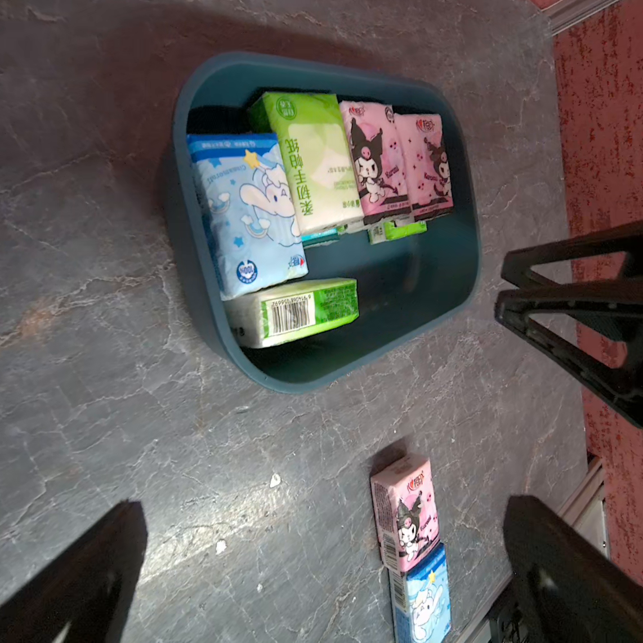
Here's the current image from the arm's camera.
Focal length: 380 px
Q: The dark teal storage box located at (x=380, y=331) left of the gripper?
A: No
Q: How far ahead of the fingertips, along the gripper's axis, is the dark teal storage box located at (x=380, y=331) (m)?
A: 0.169 m
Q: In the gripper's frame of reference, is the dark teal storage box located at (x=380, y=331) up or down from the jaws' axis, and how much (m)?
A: Down: 0.050 m
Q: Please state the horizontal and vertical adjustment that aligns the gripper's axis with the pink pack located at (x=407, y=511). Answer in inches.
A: Right: 2.6 in, then down: 7.5 in
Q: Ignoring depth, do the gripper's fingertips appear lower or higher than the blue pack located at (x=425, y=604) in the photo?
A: Higher
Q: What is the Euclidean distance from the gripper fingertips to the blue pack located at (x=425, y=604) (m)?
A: 0.300 m
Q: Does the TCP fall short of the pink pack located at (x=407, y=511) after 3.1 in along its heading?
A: Yes
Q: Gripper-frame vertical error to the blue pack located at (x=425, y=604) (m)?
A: Down: 0.265 m
